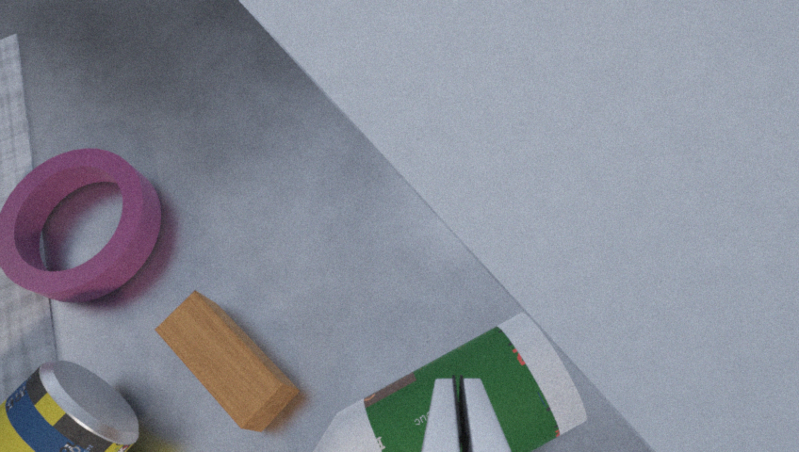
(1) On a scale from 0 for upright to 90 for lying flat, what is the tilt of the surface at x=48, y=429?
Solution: Roughly 69°.
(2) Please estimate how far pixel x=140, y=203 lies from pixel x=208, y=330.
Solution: Roughly 10.6 cm.
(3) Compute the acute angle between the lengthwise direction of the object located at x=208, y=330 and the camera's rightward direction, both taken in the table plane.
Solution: Roughly 43°.
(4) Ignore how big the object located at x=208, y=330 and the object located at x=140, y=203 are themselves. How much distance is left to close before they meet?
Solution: Roughly 5.9 cm.
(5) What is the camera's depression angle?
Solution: Roughly 66°.
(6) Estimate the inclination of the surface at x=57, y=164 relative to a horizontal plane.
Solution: Roughly 0°.
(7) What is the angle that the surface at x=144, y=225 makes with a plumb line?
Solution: Roughly 0°.
